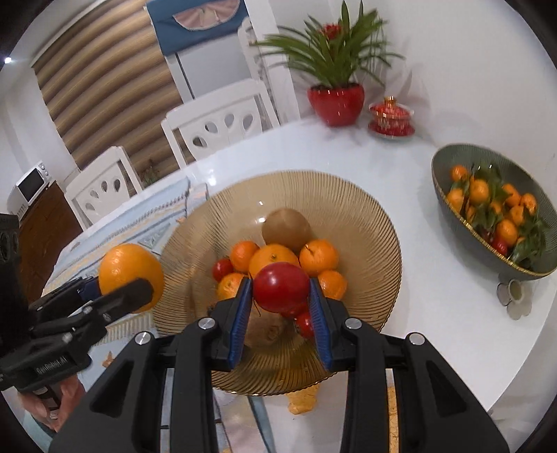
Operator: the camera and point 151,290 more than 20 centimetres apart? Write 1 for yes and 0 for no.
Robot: 0
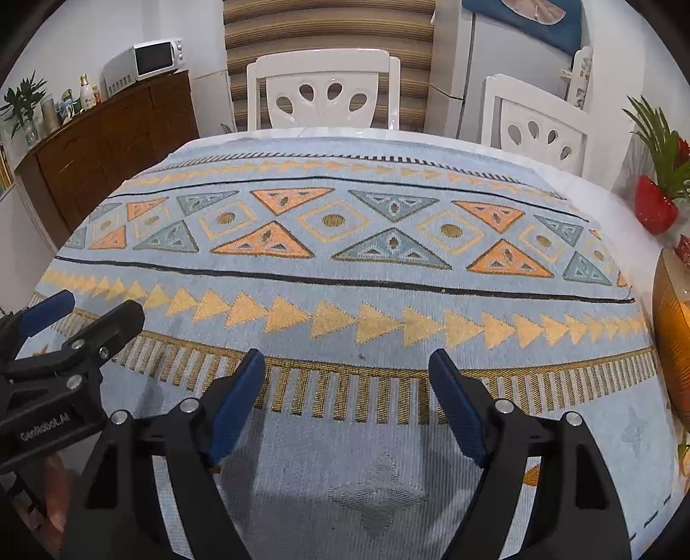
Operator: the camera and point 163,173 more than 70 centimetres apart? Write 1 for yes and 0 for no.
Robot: 0
